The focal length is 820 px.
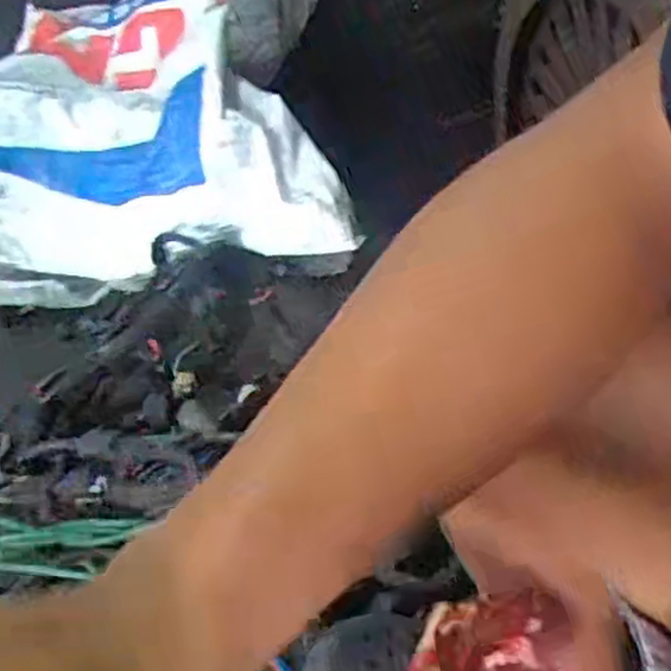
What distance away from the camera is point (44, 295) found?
40.78 inches

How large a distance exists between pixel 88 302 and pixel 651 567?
85.3 centimetres

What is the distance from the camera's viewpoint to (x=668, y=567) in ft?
1.067

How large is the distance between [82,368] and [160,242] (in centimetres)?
19.8

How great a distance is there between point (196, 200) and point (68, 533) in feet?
1.489

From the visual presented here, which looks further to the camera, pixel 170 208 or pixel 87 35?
pixel 87 35

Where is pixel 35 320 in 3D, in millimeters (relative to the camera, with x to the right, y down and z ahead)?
(-385, -20, 1050)

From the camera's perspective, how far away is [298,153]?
1.039 meters

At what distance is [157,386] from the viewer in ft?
3.115

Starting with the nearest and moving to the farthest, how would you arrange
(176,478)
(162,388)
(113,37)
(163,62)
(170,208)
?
(176,478)
(162,388)
(170,208)
(163,62)
(113,37)

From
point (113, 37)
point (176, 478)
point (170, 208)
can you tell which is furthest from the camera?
point (113, 37)

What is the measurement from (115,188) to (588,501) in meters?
0.895

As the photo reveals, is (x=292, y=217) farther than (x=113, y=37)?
No

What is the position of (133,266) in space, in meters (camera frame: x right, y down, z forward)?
(-0.266, -0.091, 1.083)

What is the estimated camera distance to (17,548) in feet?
2.434

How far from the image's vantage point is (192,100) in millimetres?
1061

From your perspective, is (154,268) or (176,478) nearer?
(176,478)

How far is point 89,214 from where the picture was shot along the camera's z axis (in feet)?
3.554

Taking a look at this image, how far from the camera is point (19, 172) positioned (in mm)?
1059

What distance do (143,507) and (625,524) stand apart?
51.1cm

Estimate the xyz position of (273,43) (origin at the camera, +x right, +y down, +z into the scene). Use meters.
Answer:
(-0.087, -0.411, 1.163)

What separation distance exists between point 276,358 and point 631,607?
2.174 ft

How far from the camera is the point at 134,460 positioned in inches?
28.89
